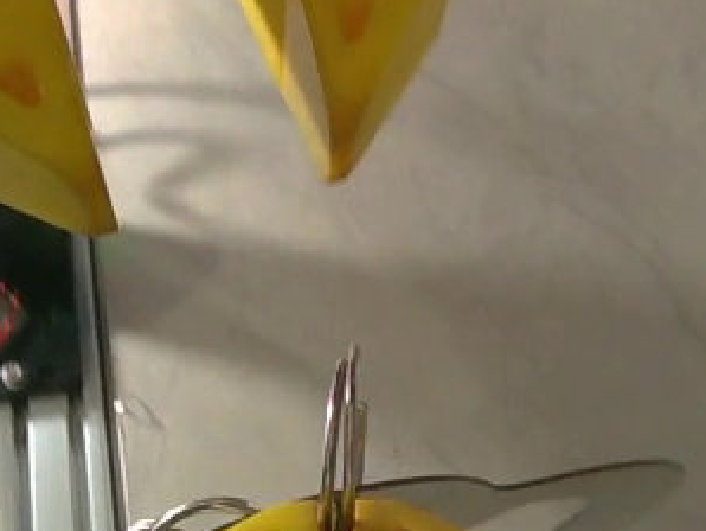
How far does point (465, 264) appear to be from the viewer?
60.2cm

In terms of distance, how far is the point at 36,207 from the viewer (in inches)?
3.97

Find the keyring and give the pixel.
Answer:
(342,425)

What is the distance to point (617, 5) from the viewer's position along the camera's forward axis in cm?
74.8

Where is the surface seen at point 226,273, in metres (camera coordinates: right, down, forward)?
(-0.079, 0.005, 0.578)

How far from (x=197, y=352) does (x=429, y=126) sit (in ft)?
0.773

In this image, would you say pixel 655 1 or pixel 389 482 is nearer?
pixel 389 482

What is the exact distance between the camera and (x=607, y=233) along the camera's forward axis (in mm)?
626

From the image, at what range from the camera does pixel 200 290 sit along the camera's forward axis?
0.570 m

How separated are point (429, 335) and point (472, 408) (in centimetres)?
5.2

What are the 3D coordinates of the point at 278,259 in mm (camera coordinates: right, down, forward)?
(-47, -4, 589)

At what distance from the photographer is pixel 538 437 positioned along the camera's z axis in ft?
1.787

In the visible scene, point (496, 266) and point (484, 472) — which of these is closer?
point (484, 472)

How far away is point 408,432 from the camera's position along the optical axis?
53.7 centimetres

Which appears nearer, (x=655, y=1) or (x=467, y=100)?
(x=467, y=100)

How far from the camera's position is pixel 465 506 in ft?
1.703

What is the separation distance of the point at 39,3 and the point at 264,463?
0.447m

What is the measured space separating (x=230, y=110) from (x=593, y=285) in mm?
272
